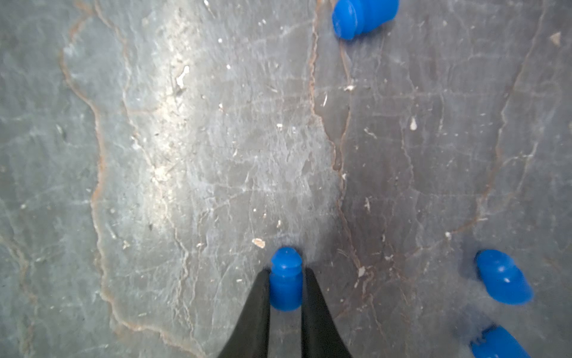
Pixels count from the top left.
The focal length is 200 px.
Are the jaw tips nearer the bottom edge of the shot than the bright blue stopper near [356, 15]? yes
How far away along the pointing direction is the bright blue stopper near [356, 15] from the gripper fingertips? approx. 1.1 inches
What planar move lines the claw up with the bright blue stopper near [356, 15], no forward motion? right: 1.1 inches, then up: 4.1 inches
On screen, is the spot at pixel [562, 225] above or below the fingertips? above
